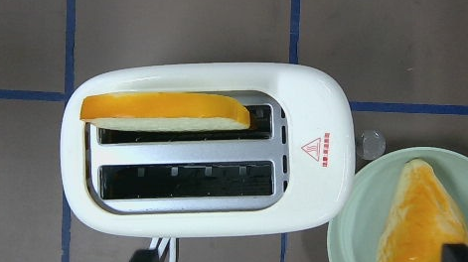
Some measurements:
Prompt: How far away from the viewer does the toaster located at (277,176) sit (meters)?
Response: 0.346 meters

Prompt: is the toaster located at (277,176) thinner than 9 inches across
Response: yes

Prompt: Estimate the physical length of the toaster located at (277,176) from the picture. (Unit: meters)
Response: 0.223 meters

